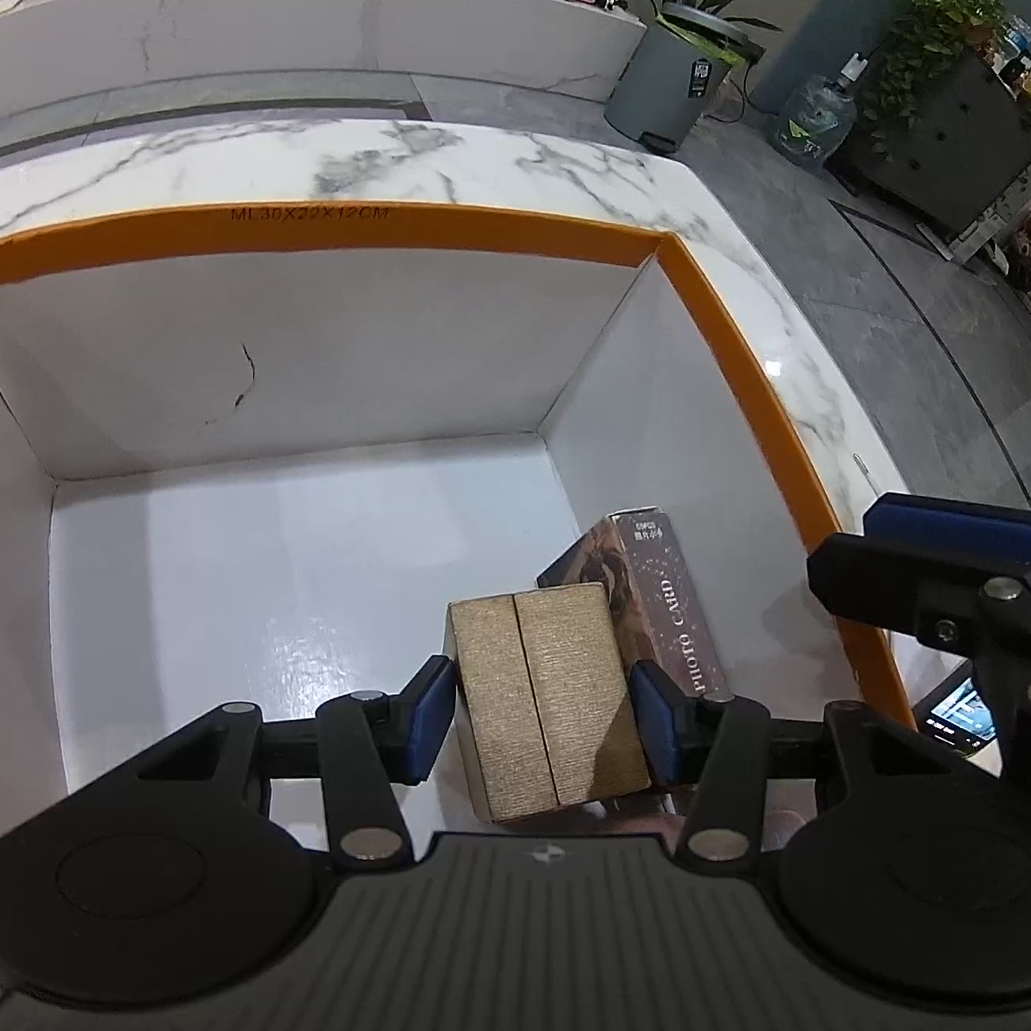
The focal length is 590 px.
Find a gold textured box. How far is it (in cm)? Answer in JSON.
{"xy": [565, 624], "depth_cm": 14.4}
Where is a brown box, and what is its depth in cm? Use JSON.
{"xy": [630, 553], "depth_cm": 17.7}
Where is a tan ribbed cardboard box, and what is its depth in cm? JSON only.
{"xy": [546, 732], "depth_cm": 13.3}
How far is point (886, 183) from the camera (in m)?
2.065
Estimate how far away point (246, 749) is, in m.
0.078
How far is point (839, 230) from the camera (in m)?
1.756
